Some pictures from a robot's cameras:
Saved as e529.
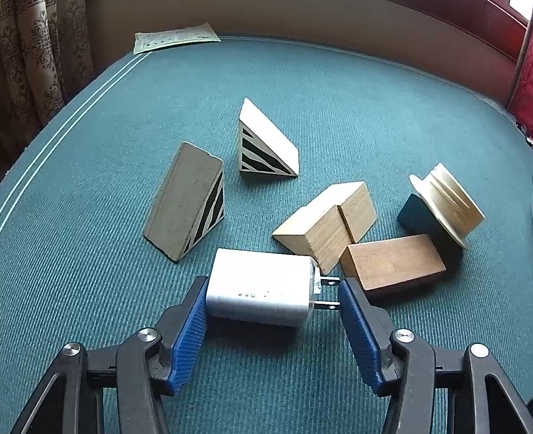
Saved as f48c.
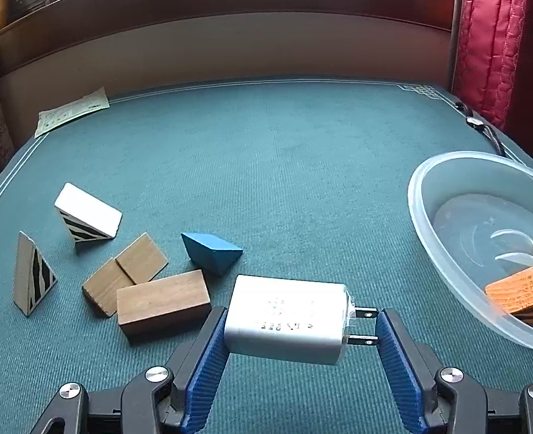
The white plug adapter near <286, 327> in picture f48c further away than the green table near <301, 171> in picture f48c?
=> No.
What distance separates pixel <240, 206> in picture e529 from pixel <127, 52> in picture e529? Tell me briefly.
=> Around 56.5 cm, point to point.
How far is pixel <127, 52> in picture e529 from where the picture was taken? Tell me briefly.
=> That's 47.5 cm.
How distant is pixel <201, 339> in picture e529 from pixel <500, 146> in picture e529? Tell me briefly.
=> About 43.1 cm apart.
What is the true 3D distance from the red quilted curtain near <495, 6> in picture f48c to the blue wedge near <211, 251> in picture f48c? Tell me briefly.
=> It comes to 56.3 cm.
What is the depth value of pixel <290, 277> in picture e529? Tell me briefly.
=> 11.0 cm or so.
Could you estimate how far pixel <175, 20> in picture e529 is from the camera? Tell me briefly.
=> Around 43.0 cm.
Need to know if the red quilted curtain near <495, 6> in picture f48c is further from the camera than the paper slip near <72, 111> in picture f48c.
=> No.
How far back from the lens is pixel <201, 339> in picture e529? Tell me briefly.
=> Depth: 9.9 cm.
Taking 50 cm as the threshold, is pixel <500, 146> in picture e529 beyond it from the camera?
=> No.
